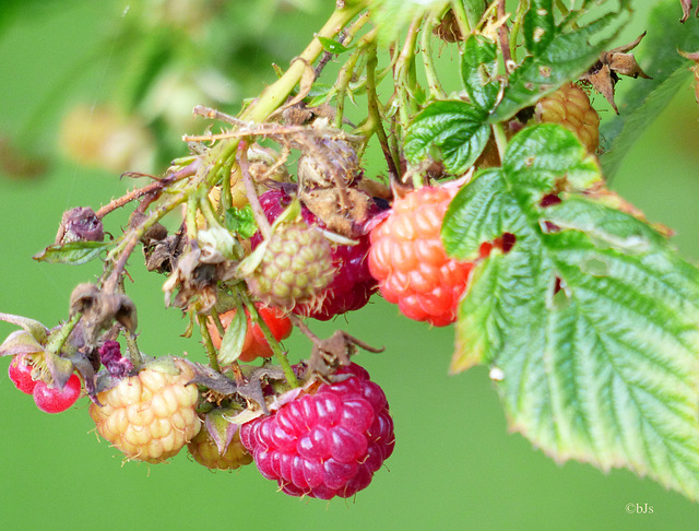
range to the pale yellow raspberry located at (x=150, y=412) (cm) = 14.3
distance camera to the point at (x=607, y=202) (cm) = 11.9
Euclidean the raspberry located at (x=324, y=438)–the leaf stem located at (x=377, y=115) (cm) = 4.5
